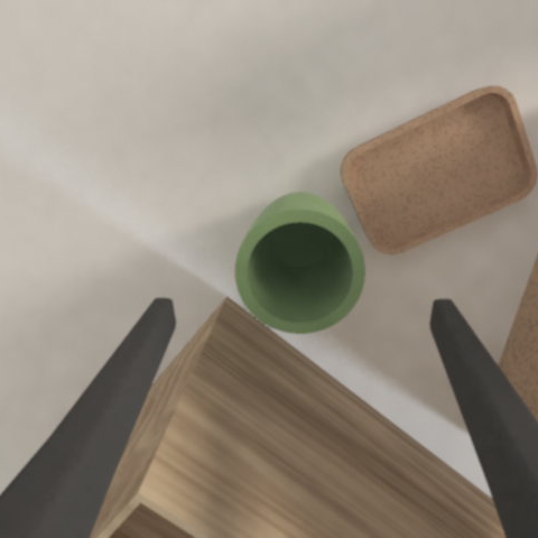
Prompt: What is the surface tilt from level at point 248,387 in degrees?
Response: 90 degrees

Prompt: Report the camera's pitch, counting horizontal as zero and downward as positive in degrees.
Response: 73 degrees

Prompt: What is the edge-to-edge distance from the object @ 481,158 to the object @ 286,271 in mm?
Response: 9mm

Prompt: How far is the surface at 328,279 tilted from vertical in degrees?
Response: 2 degrees

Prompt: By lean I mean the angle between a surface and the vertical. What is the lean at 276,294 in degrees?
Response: 1 degree

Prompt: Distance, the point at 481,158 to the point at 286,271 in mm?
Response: 119mm

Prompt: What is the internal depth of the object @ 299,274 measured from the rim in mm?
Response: 73mm

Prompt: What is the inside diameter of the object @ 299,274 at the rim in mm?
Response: 42mm

